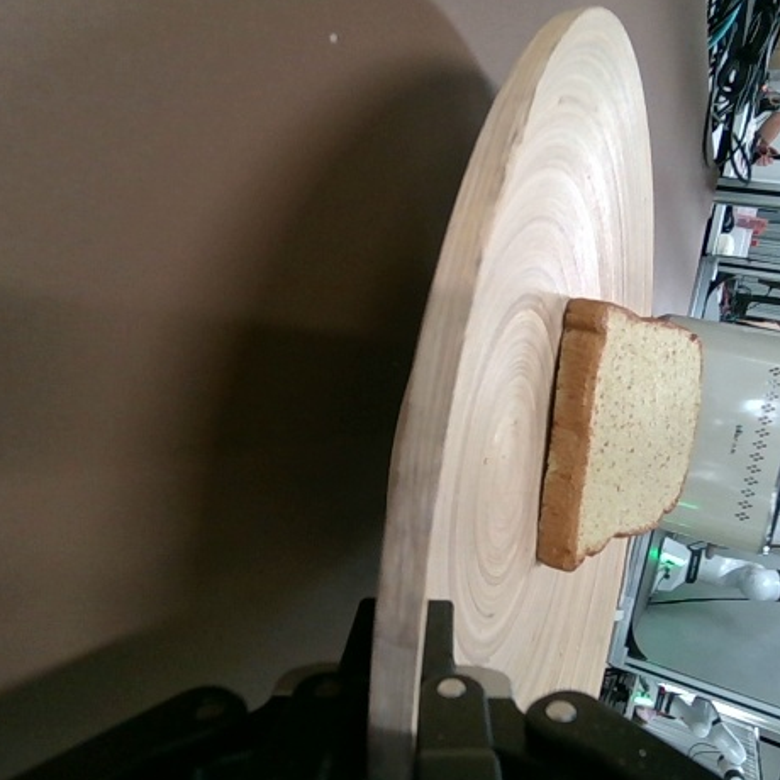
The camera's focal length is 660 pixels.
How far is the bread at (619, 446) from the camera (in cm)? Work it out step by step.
Physical size ≈ 10.5 cm
Opposite edges: (606, 546), (637, 315)
Size in the image = √((637 - 606)² + (546 - 315)²) = 233 px
Distance = focal length · physical size / size in the image = 660 · 10.5 / 233 = 29.7 cm
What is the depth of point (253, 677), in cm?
17.6
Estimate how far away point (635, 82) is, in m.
0.244
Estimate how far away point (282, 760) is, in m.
0.091
